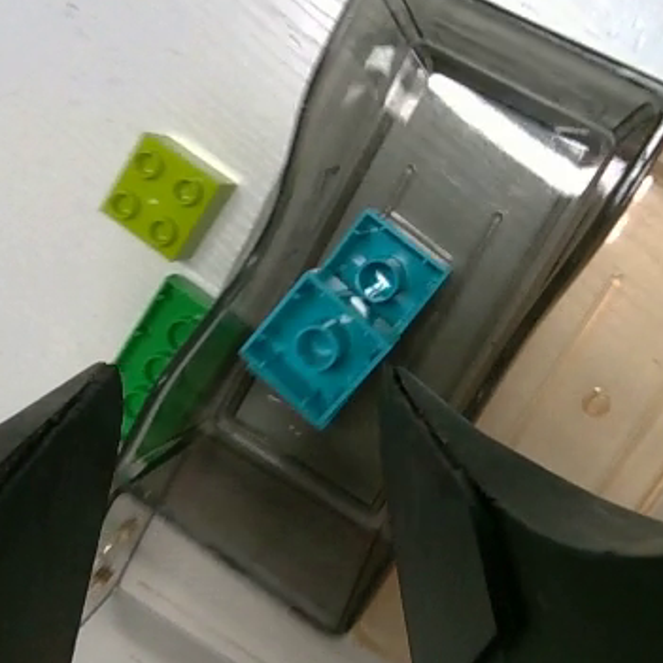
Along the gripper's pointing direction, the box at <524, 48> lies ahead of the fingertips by 0.08 m.
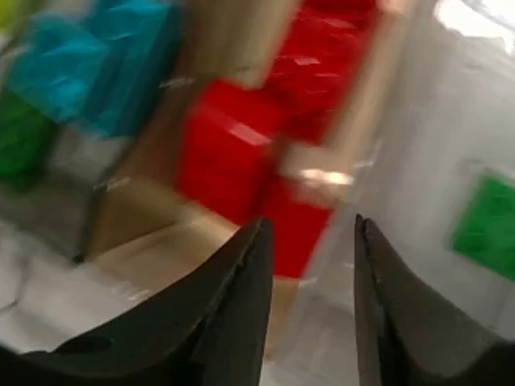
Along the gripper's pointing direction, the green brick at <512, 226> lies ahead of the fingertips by 0.04 m.
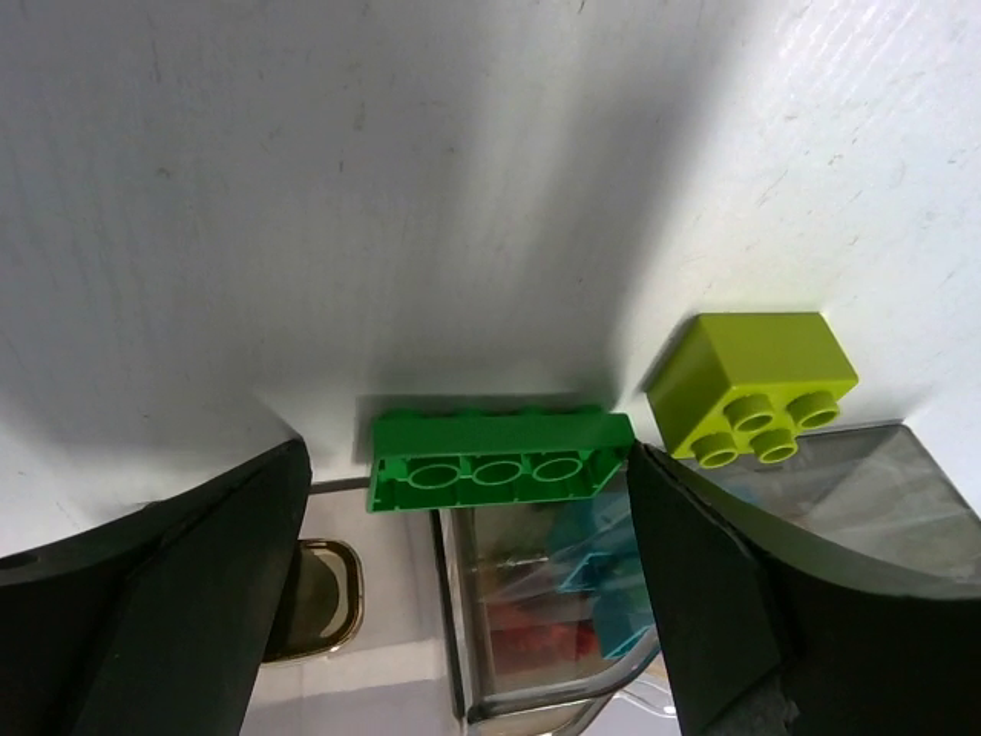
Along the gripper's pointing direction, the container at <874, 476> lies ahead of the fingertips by 0.01 m.
